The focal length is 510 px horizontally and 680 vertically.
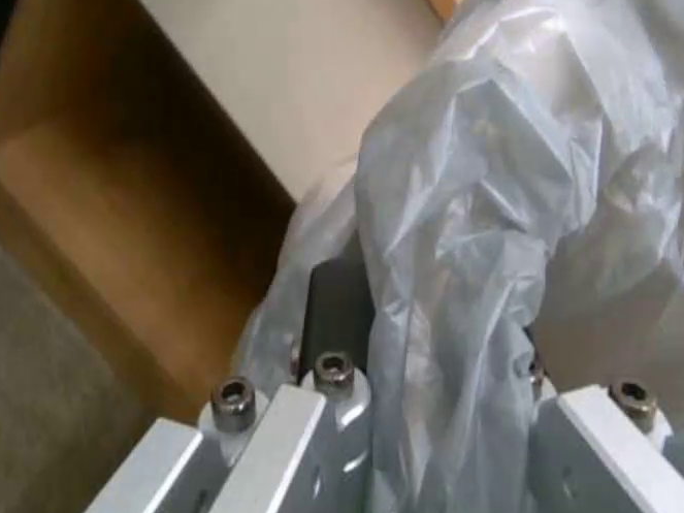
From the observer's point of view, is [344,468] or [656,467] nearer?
[656,467]

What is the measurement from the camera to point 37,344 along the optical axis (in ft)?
1.578

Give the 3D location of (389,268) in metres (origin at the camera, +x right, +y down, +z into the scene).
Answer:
(0.010, 0.002, 0.103)

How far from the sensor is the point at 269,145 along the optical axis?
1.187 ft

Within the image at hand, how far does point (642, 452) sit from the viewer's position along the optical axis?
0.074 meters

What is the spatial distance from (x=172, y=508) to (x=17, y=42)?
0.421 meters

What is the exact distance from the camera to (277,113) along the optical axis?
350mm

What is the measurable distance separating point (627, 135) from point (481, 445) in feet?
0.209

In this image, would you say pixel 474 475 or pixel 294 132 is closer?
pixel 474 475

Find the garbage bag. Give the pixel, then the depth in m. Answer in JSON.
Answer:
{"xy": [458, 369], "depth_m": 0.095}

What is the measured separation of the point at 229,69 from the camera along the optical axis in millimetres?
349

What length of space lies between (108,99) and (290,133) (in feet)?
1.107

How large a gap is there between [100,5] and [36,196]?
14.6cm

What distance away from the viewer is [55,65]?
457 mm

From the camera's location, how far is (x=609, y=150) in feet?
0.362

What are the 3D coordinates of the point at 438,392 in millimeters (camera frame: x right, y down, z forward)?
(19, 19, 96)

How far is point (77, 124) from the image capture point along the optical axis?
0.538 meters

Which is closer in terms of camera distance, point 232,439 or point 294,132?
point 232,439
